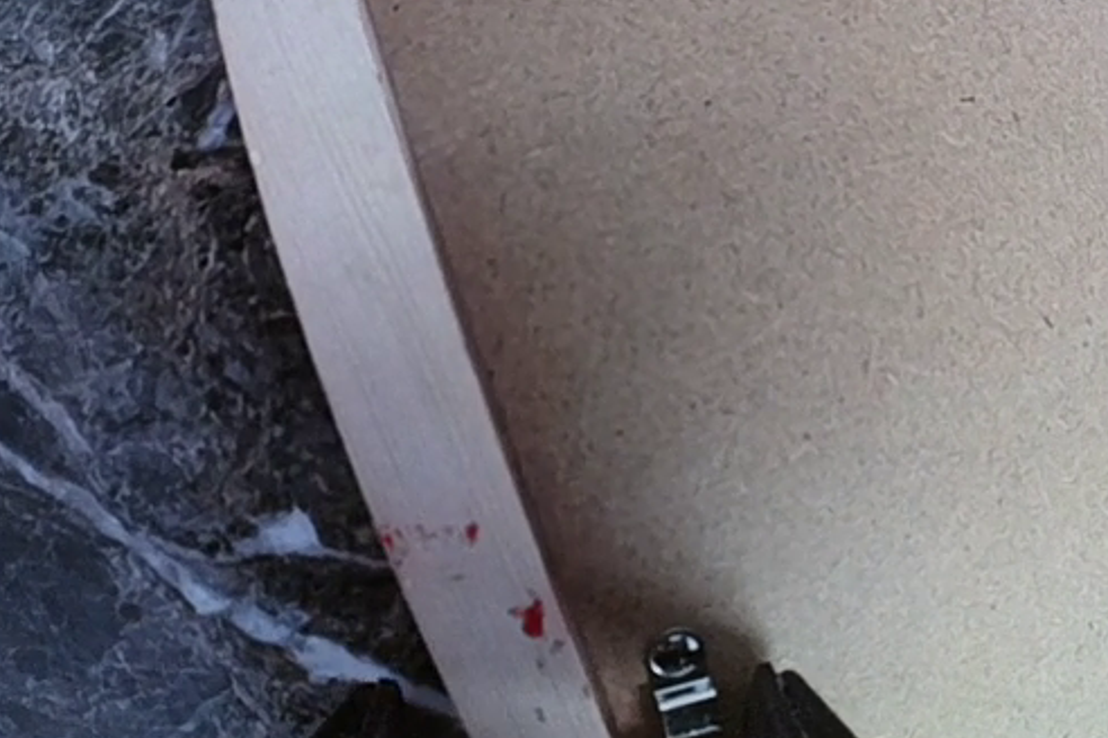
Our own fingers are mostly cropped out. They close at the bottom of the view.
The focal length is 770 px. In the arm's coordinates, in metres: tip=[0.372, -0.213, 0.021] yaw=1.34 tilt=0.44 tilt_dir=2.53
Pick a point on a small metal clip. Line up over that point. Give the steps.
Small metal clip: pixel (681, 685)
Going straight down, the gripper lands at: (577, 715)
Gap right in the image ≈ 0.013 m
Gap up in the image ≈ 0.005 m
Image right, in the arm's axes = (cos(yaw), sin(yaw)) = (cos(1.34), sin(1.34)) = (0.229, 0.973)
Image up, in the arm's axes = (-sin(yaw), cos(yaw)) = (-0.973, 0.229)
Move = gap right × image right + gap up × image up = 0.013 × (0.229, 0.973) + 0.005 × (-0.973, 0.229) = (-0.002, 0.014) m
New position = tip + move = (0.372, -0.213) + (-0.002, 0.014) = (0.370, -0.199) m
Distance to move = √((-0.002)² + 0.014²) = 0.014 m
Lined up before the move (within 0.02 m)? 0.014 < 0.02, so yes
